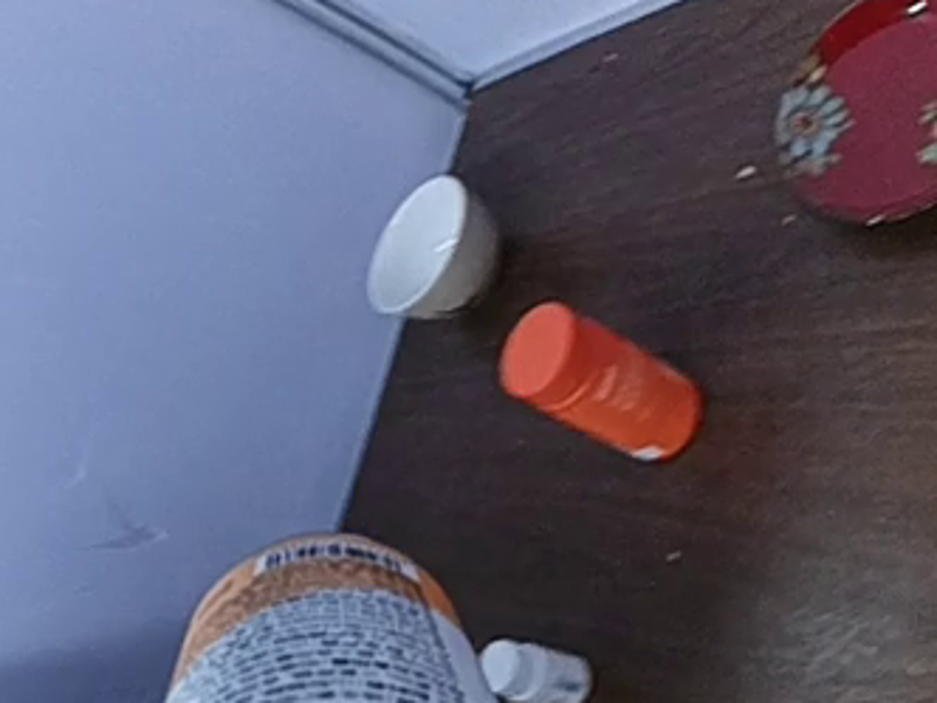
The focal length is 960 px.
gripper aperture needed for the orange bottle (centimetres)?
5.1
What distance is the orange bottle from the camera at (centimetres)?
46.8
